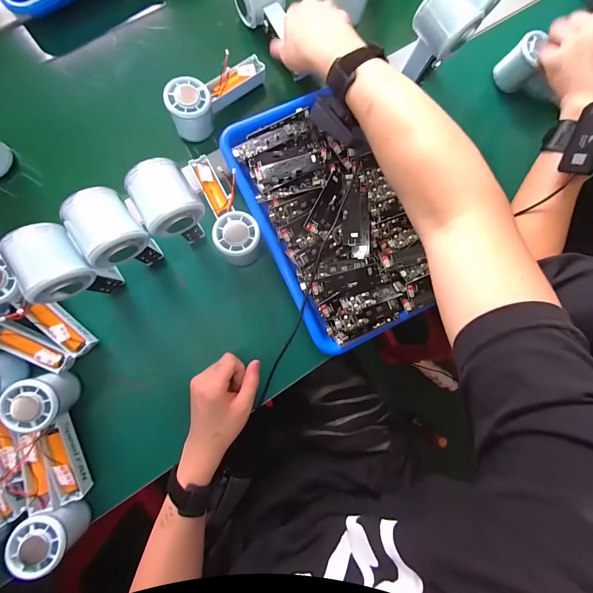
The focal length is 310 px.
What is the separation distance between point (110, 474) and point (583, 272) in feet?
2.035

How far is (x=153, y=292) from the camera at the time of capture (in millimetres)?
437

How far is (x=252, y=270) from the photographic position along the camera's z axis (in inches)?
17.65

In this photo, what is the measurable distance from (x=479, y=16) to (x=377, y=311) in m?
0.359

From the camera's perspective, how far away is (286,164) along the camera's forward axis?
16.09 inches

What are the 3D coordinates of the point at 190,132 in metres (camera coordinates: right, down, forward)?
(-0.148, -0.230, 0.429)

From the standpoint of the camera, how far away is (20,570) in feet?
1.115

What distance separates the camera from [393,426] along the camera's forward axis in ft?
1.878

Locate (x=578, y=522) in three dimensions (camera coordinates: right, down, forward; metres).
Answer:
(0.129, 0.103, 0.147)

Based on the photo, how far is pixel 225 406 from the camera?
36.3cm

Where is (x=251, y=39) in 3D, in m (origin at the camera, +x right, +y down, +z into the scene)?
(-0.071, -0.404, 0.476)

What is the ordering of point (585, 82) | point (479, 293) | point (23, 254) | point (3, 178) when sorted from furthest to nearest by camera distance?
point (3, 178) > point (585, 82) > point (23, 254) > point (479, 293)

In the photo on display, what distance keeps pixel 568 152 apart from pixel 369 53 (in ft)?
0.835

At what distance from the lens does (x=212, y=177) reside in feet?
1.359

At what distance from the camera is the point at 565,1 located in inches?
20.83

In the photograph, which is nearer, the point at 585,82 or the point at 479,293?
the point at 479,293

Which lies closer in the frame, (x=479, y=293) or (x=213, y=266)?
(x=479, y=293)

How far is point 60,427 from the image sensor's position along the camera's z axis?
378mm

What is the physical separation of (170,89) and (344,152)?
236mm

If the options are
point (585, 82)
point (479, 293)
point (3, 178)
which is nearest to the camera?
point (479, 293)

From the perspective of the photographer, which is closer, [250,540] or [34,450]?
[34,450]

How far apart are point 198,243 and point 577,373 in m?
0.412

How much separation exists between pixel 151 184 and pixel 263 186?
0.147 meters
